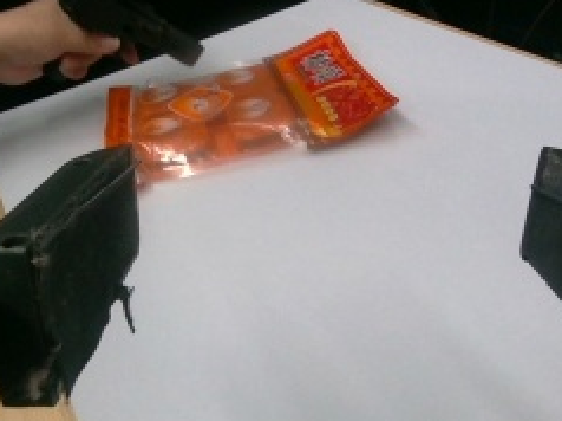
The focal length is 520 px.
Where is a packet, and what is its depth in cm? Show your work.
Position in the image: (303, 98)
Edge pixels: (108, 146), (370, 76)
Size in the image = sqrt((370 - 108)^2 + (146 - 76)^2) = 271 px
Real size: about 25.3 cm
Depth = focal length * real size / size in the image = 520 * 25.3 / 271 = 48.5 cm
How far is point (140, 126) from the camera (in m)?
0.466
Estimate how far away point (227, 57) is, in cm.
60.9
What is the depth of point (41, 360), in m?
0.067
